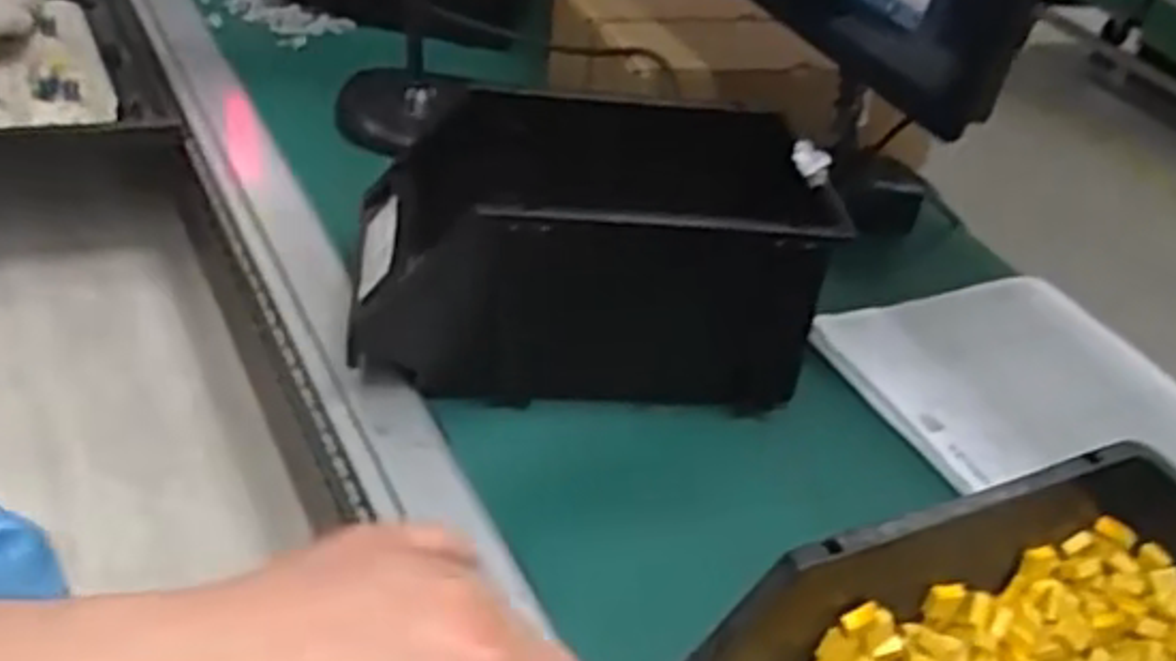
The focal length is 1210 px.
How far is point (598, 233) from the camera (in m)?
0.61
